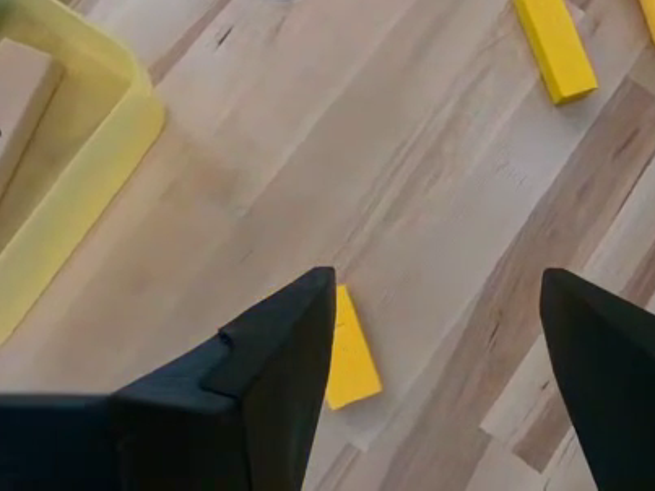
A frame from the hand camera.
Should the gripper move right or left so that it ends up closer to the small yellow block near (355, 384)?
left

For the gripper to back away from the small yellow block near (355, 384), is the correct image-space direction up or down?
up

